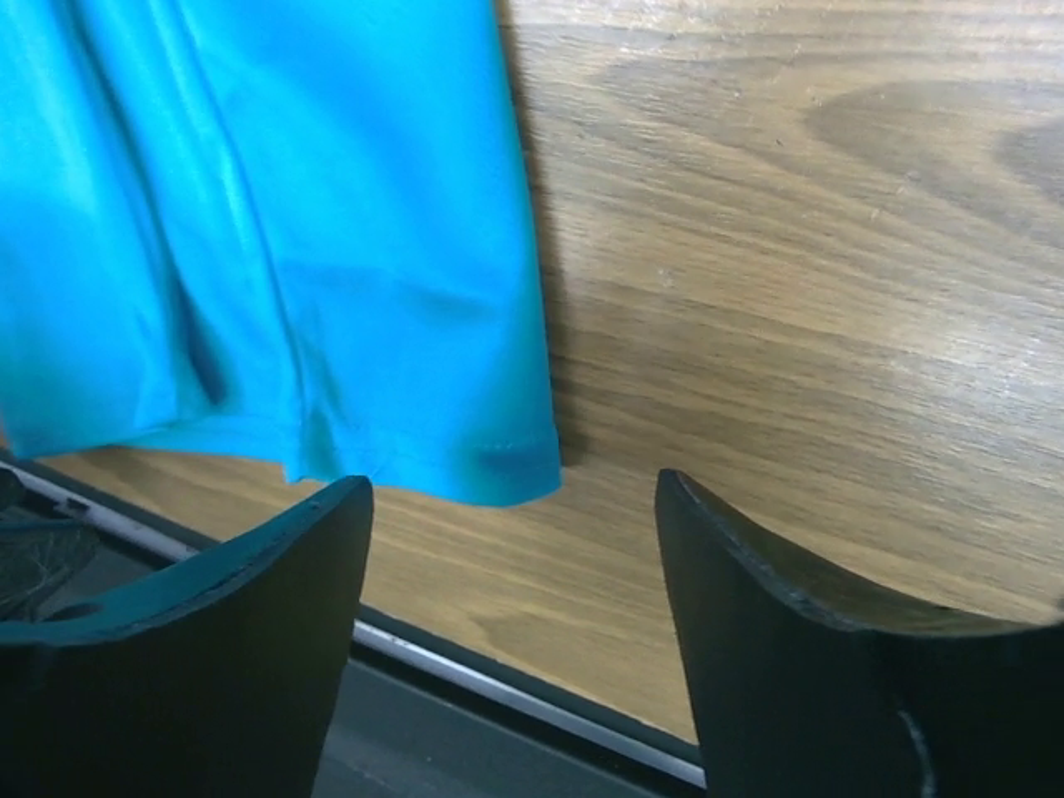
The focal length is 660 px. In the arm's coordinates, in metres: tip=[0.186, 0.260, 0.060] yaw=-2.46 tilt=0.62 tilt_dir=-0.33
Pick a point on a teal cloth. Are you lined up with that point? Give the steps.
Teal cloth: pixel (268, 240)
Where the gripper would land if lowered straight down: (559, 433)
Gap right in the image ≈ -0.087 m
Gap up in the image ≈ 0.049 m
Image right, in the arm's axes = (cos(yaw), sin(yaw)) = (cos(-2.46), sin(-2.46)) = (-0.777, -0.630)
Image up, in the arm's axes = (-sin(yaw), cos(yaw)) = (0.630, -0.777)
Move = gap right × image right + gap up × image up = -0.087 × (-0.777, -0.630) + 0.049 × (0.630, -0.777) = (0.098, 0.017) m
New position = tip + move = (0.186, 0.260) + (0.098, 0.017) = (0.284, 0.277) m
Distance to move = √(0.098² + 0.017²) = 0.099 m
Lined up (within 0.02 m)? 0.099 ≥ 0.02, so no
